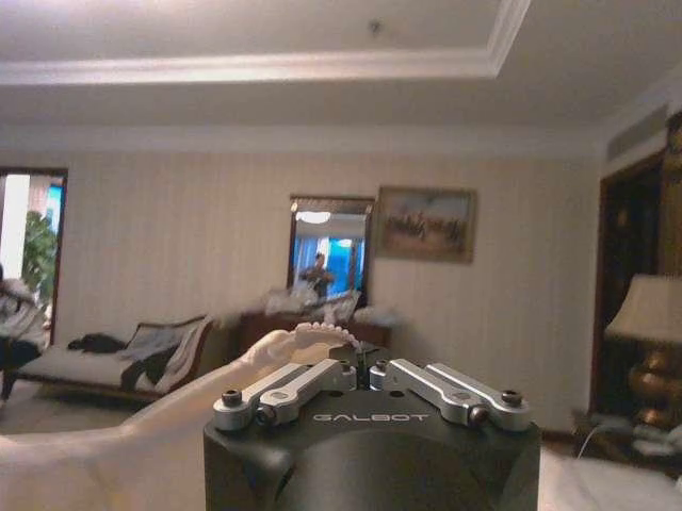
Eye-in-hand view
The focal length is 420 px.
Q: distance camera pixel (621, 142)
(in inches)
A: 119.2 in
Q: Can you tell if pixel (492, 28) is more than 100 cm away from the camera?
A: yep
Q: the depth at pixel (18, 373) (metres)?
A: 3.309 m
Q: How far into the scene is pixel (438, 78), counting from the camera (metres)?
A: 2.653 m
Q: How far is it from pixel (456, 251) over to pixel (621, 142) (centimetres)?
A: 142.9 cm
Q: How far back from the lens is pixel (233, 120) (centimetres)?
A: 372.1 cm
